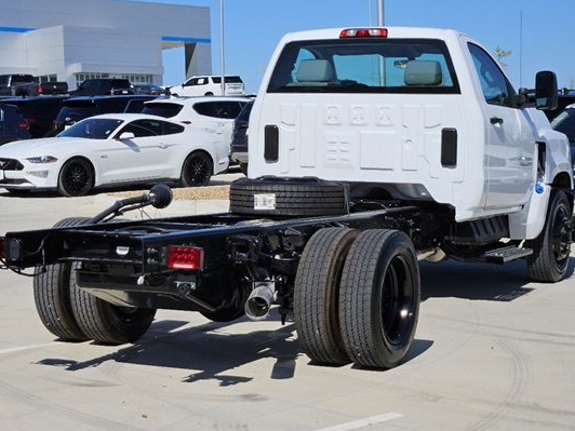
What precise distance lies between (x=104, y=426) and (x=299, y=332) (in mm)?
1523

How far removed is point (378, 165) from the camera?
29.6 feet

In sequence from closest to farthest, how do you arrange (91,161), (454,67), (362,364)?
(362,364) < (454,67) < (91,161)

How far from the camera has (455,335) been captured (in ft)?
27.1

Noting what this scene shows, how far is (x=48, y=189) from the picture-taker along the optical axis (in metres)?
19.8

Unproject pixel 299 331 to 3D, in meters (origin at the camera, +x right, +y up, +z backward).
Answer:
(0.08, -0.73, -6.93)

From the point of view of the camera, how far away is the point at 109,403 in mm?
6382

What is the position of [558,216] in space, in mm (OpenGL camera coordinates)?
(2638, -10, -10673)

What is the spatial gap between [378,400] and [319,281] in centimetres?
85

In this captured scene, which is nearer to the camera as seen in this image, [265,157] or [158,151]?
[265,157]

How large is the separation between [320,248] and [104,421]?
1792 millimetres

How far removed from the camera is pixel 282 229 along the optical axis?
718 centimetres

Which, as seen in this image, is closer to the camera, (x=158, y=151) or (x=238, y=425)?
(x=238, y=425)

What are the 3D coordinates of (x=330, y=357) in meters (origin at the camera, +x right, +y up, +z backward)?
(0.27, -0.91, -7.02)

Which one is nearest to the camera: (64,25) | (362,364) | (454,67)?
(362,364)

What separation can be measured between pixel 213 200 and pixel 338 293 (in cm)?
942

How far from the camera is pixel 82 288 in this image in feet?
23.0

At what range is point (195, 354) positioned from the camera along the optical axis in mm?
7664

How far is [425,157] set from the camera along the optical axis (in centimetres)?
888

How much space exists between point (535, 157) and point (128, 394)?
5143 mm

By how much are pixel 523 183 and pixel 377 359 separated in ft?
11.5

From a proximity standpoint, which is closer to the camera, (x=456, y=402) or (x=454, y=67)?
(x=456, y=402)

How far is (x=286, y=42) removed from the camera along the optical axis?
9.48m
